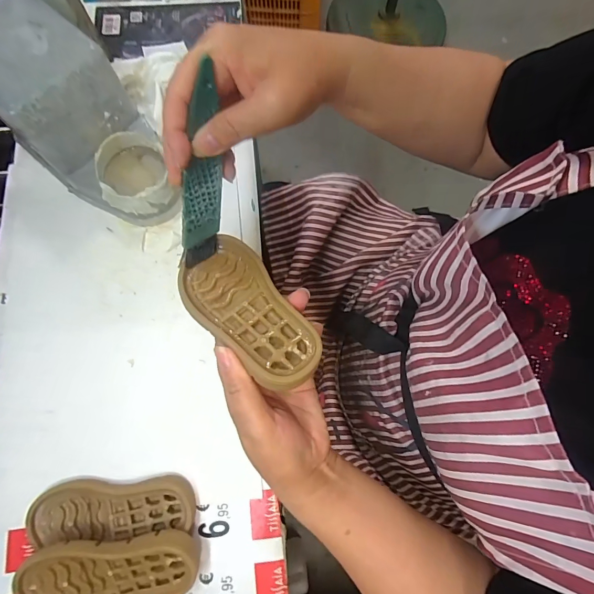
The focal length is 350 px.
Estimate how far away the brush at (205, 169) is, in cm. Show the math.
Edges: (209, 57), (198, 263)
Real span parallel to the image plane ≈ 14.4 cm
Span in the image = √((209 − 198)² + (263 − 57)²) = 206 px
Depth = focal length × real span ÷ span in the image = 350 × 14.4 ÷ 206 = 24.5 cm
